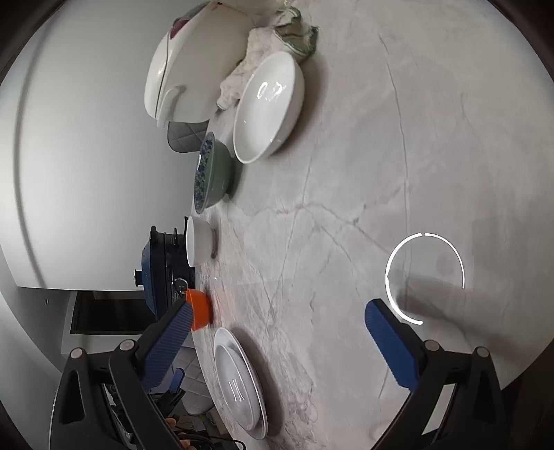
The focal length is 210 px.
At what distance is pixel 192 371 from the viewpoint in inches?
42.11

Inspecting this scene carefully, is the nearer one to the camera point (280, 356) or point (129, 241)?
point (280, 356)

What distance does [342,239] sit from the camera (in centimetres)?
16.0

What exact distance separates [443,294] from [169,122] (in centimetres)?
109.3

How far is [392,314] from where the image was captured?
0.291 ft

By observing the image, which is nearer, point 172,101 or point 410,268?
point 410,268

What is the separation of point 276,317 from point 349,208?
0.506 feet

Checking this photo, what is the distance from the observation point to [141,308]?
2.606m

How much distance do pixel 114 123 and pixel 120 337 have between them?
2.233 m

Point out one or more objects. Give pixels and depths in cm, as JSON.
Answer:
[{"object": "crumpled cloth", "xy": [242, 69], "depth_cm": 28.4}, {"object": "shallow white bowl", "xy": [268, 107], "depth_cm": 25.8}]

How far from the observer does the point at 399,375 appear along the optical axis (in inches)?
2.48

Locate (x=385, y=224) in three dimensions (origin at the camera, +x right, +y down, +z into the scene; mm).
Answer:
(71, -11, 127)

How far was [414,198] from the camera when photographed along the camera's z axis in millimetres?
108

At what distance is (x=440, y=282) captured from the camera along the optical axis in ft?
0.306

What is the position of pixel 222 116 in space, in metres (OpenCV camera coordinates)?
(-0.140, -0.311, 0.454)

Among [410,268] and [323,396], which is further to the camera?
[323,396]

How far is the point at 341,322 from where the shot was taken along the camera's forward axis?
158 mm

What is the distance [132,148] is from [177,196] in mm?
385
